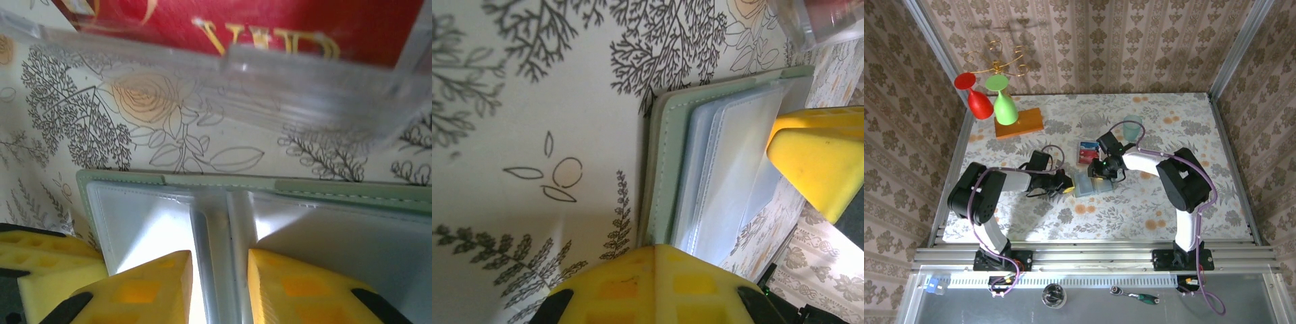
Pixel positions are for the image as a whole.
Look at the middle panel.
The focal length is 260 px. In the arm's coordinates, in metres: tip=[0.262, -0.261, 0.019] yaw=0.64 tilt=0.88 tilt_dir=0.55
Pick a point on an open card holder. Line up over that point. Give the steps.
Open card holder: at (665, 170)
Where the gripper would land: (645, 251)
Error right in the picture ≈ 0.005 m
Error up in the picture ≈ 0.035 m
Picture right, in the arm's axes = (cos(yaw), sin(yaw)) = (cos(0.64), sin(0.64)) = (0.802, 0.597)
Picture up, in the arm's axes = (-sin(yaw), cos(yaw)) = (-0.597, 0.802)
Move = error right × picture right + error up × picture up = 0.005 × (0.802, 0.597) + 0.035 × (-0.597, 0.802) = (-0.017, 0.031) m
Goal = tip + move = (0.262, -0.261) + (-0.017, 0.031) = (0.245, -0.230) m
Length of the move = √((-0.017)² + 0.031²) = 0.035 m
Already lined up (within 0.02 m)? 0.035 ≥ 0.02, so no
